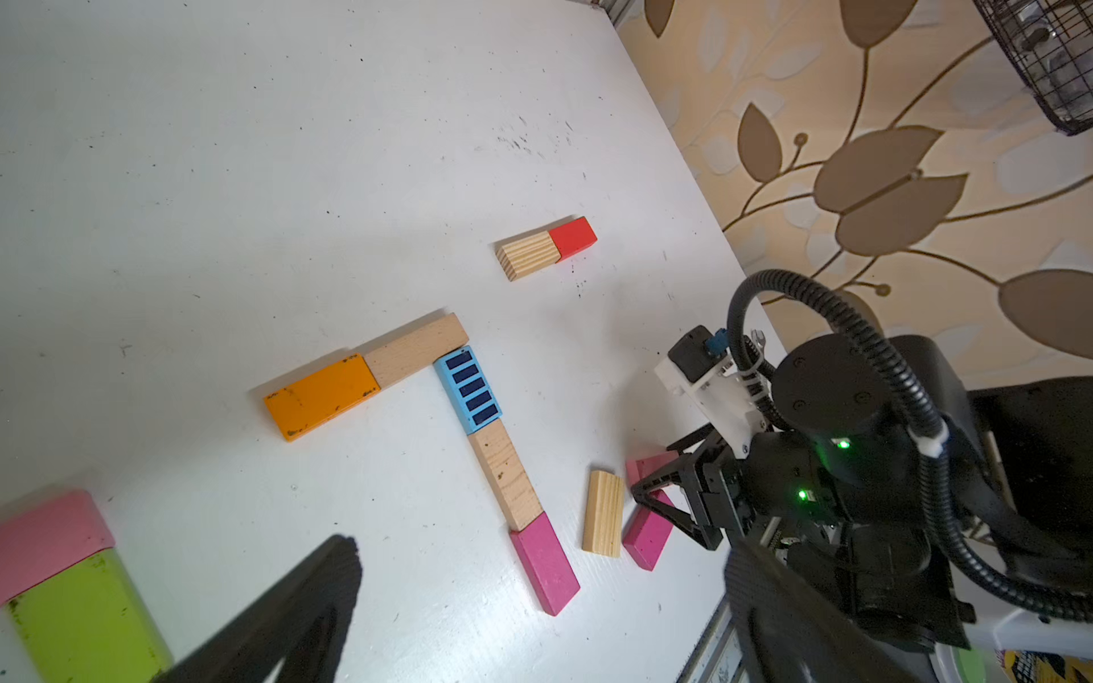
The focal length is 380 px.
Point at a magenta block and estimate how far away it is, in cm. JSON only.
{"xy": [544, 560], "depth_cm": 27.7}
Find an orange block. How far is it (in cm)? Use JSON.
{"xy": [328, 392], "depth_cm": 23.6}
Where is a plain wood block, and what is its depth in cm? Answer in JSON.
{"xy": [491, 442], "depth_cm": 28.2}
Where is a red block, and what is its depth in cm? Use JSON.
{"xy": [574, 235], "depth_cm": 39.8}
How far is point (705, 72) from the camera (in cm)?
60.3
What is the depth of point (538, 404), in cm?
32.9
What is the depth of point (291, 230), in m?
0.27
